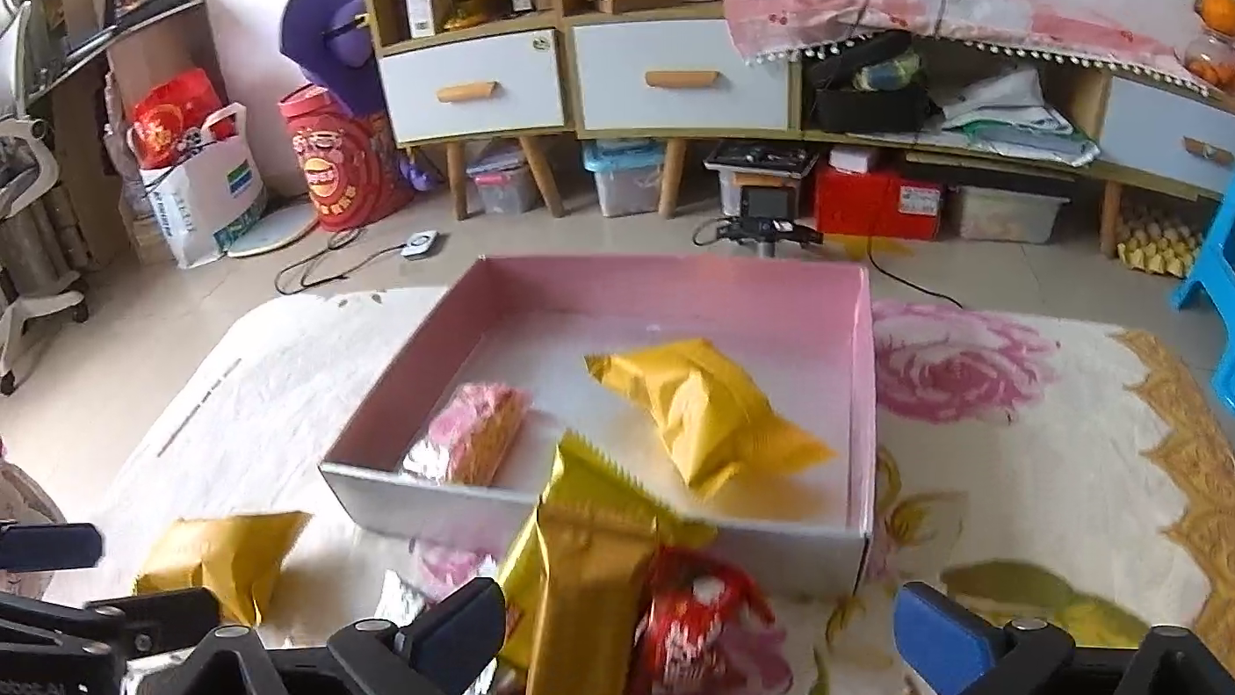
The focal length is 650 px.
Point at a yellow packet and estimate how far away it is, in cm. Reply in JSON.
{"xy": [708, 405], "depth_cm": 28.1}
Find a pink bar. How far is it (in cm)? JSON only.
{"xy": [475, 431], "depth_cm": 31.0}
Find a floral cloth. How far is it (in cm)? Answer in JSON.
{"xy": [1055, 497], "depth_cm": 29.9}
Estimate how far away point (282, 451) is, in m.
0.349
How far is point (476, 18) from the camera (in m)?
0.985
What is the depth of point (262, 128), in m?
1.324
